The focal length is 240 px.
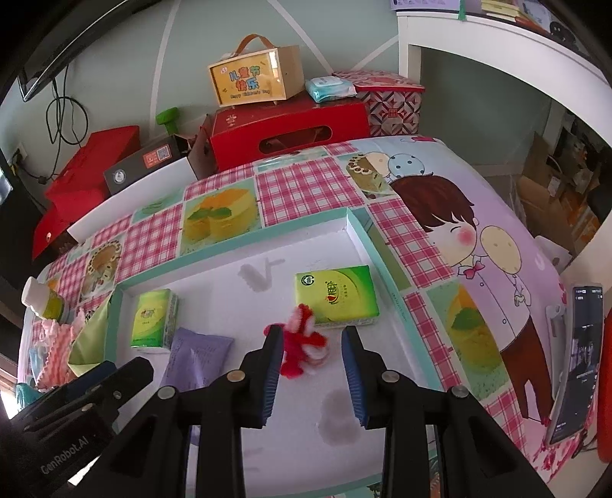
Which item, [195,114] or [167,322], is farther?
[195,114]

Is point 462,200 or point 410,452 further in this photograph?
point 462,200

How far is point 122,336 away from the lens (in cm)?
20.2

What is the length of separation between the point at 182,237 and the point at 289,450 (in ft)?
0.918

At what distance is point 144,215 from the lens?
0.329 meters

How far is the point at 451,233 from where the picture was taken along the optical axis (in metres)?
0.229

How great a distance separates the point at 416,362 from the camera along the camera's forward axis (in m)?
0.162

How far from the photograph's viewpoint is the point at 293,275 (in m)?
0.227

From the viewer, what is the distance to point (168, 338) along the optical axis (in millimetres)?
189

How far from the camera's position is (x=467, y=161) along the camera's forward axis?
2.738 feet

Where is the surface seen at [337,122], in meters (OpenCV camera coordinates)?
(0.058, -0.307, 0.419)

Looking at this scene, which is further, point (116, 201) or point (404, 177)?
point (116, 201)

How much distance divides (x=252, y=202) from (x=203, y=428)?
287mm

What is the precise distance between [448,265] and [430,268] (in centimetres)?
2.1

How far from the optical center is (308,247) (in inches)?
9.60

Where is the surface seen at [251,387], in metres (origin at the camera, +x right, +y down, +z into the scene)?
(-0.021, 0.042, 0.076)

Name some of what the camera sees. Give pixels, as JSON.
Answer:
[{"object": "phone", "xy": [578, 364]}]

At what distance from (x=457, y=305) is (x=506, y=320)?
0.186 ft
